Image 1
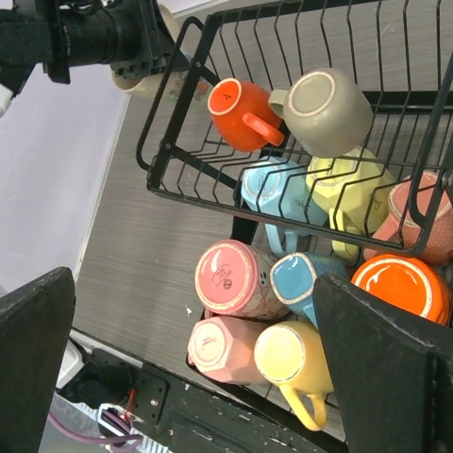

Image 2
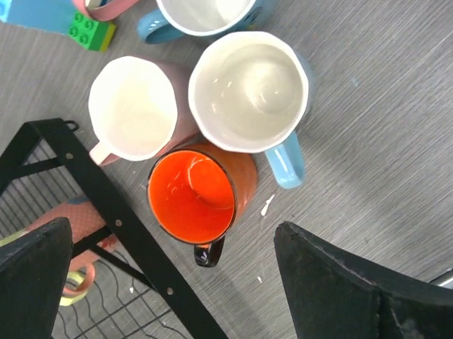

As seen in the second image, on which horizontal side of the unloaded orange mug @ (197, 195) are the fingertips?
left
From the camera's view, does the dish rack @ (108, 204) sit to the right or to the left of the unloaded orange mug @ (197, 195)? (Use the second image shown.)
left
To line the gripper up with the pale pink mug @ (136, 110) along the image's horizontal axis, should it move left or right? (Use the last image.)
left
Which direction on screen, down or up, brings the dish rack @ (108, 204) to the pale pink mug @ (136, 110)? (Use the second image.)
up
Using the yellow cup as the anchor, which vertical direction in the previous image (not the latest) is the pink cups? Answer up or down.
up
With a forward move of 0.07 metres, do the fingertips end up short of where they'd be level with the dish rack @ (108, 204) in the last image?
Yes.
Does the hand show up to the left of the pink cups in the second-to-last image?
Yes.
